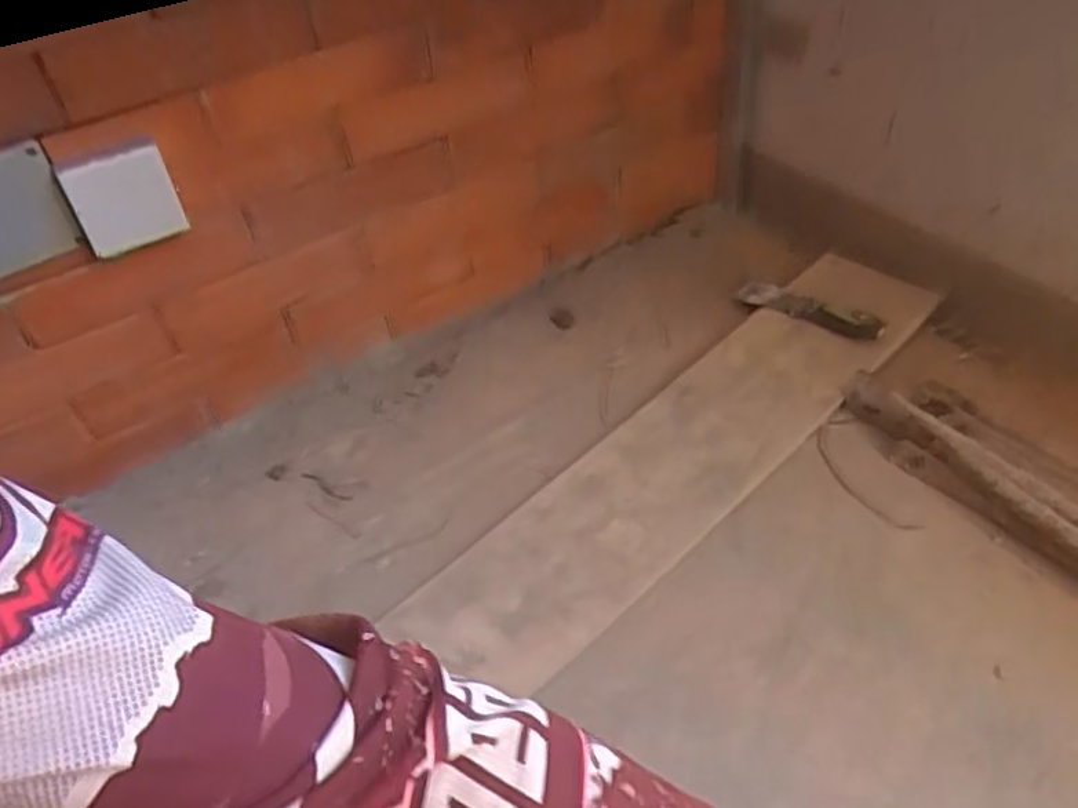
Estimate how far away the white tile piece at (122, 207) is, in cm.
74.1
